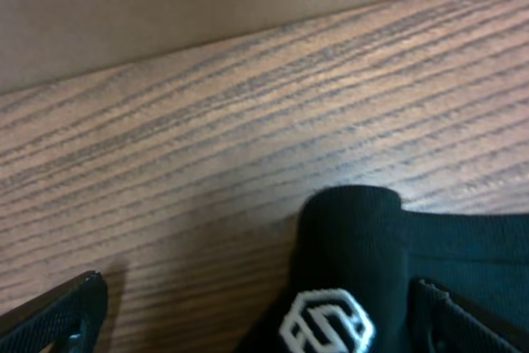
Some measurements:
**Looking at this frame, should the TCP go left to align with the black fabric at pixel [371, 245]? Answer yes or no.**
no

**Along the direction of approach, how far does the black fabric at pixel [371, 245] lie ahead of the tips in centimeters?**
0.5 cm

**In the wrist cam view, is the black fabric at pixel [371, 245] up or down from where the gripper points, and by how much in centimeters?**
1.2 cm up

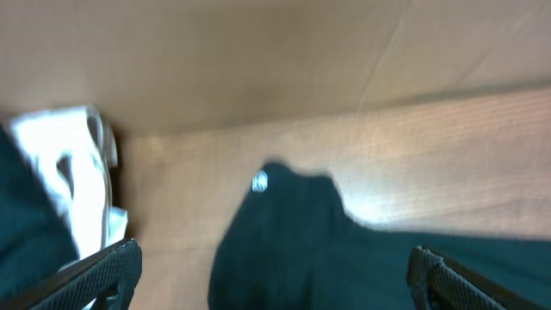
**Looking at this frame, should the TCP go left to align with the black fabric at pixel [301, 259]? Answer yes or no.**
no

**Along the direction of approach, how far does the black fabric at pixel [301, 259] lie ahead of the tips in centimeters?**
17.6 cm

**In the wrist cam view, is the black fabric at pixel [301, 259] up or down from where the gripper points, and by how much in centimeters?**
18.8 cm down

